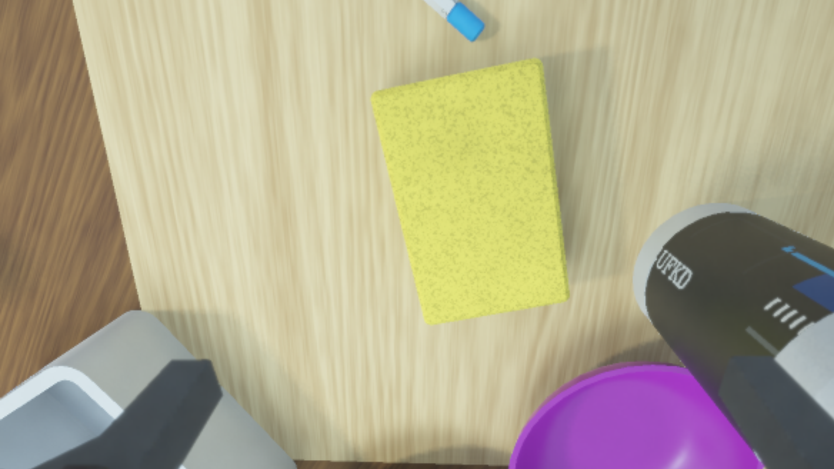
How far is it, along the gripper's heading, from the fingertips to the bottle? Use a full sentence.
To be level with the bottle, the gripper must still advance 46mm.
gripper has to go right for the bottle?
yep
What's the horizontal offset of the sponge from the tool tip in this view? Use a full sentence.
The left/right gap between the gripper fingers and the sponge measures 4mm right.
